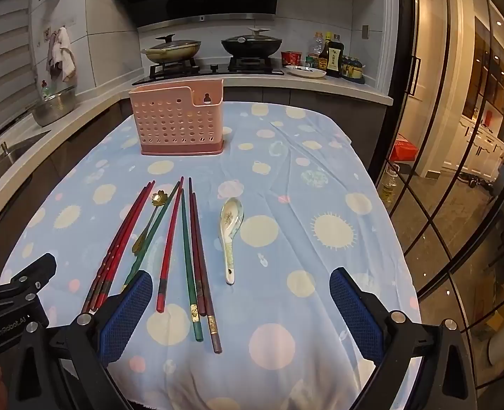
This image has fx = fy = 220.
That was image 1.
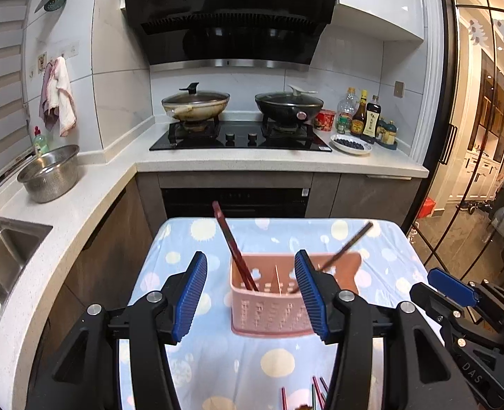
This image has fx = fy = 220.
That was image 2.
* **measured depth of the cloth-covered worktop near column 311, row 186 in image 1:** 363 mm
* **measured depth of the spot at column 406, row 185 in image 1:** 896 mm
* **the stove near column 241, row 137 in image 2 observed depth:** 908 mm
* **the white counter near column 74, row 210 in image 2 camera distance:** 452 mm
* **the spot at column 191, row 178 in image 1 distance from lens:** 367 mm
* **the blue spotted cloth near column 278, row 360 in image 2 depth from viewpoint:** 274 mm
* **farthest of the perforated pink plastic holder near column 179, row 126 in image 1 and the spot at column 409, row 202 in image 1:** the spot at column 409, row 202 in image 1
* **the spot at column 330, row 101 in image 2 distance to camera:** 1152 mm
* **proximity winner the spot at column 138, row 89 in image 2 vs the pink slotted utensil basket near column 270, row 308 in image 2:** the pink slotted utensil basket near column 270, row 308 in image 2
